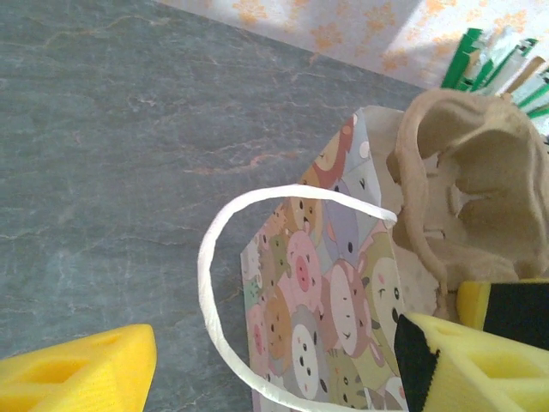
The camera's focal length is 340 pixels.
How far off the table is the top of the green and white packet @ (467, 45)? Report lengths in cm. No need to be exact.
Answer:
23 cm
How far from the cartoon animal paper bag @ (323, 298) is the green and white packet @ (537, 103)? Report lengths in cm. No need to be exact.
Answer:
37 cm
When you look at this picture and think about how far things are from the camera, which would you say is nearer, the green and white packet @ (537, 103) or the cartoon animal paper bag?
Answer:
The cartoon animal paper bag
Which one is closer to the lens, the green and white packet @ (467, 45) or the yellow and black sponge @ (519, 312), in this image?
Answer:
The yellow and black sponge
